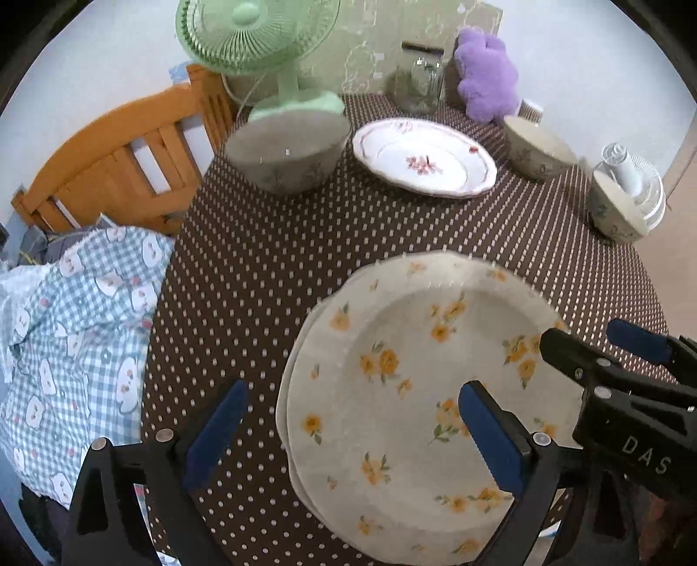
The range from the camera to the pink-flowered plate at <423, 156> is 294 millimetres.
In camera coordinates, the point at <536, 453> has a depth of 55 millimetres.
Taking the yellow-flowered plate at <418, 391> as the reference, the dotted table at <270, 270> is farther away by 55 millimetres.
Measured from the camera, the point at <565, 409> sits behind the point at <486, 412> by 46 millimetres.
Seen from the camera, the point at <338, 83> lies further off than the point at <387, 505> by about 289 millimetres.
